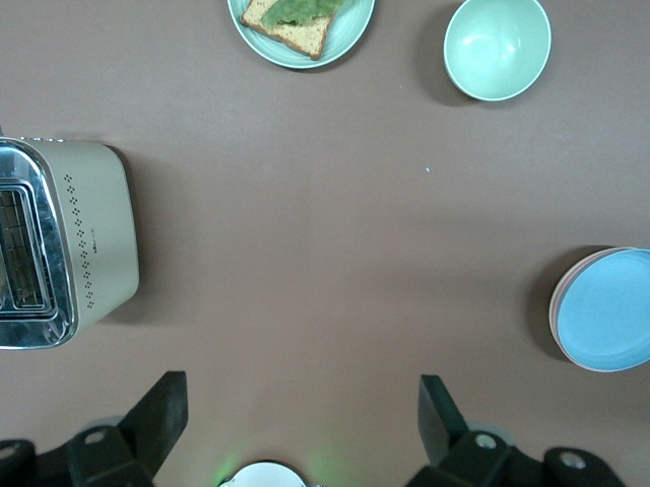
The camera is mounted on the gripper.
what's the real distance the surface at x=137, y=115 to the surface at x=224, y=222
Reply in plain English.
Around 0.202m, point to point.
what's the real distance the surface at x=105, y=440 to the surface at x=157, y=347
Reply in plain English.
Around 0.615m, point to point.
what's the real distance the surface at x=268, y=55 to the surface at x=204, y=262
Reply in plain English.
Around 0.323m, point to point.
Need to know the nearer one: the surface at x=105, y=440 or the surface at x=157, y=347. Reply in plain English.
The surface at x=105, y=440 is closer to the camera.
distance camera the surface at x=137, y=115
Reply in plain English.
The surface at x=137, y=115 sits about 0.578m away.
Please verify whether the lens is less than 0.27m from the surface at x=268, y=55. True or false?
False.
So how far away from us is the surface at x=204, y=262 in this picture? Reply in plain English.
About 0.626m.
